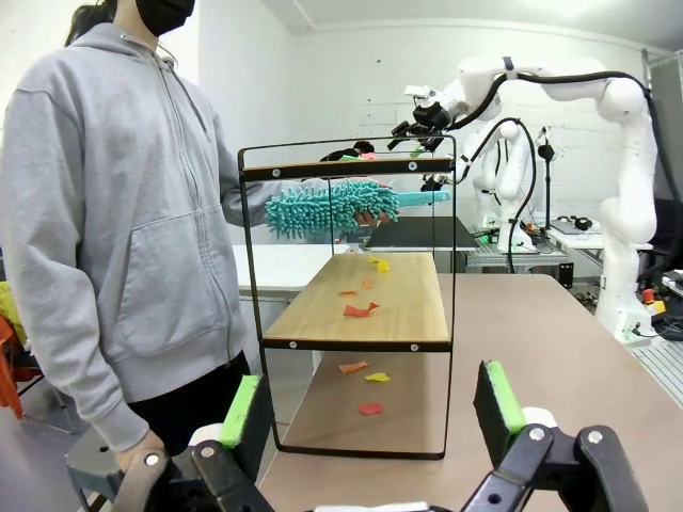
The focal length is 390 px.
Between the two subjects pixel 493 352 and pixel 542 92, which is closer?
pixel 493 352

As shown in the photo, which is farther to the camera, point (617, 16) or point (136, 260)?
point (617, 16)

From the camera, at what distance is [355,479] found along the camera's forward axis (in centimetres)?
39.0

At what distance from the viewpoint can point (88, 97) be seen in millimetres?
379

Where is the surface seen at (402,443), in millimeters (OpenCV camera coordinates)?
(77, 228, 448)

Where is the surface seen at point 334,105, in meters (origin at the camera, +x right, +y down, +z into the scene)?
(-0.072, -1.511, 3.521)

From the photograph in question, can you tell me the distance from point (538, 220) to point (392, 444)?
2516 mm

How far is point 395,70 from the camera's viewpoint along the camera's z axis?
10.983 ft

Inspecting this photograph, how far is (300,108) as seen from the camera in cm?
357.3

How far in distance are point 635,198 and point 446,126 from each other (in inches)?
21.26

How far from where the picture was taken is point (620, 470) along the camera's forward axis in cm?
6.6

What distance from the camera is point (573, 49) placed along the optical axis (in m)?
2.943

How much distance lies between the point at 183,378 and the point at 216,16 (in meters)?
2.221

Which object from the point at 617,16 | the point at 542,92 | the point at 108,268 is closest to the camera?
the point at 108,268

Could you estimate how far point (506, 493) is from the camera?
0.227 feet

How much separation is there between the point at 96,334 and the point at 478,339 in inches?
25.62

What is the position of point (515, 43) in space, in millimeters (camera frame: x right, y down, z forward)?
(1678, -2113, 3056)

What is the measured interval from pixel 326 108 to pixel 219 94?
164.9 cm

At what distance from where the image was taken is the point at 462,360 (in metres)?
0.644

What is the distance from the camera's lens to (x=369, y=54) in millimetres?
3344

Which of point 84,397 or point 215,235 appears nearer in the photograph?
point 84,397

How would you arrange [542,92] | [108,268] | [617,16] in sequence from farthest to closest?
[542,92] > [617,16] > [108,268]

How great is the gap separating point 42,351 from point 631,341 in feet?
4.104
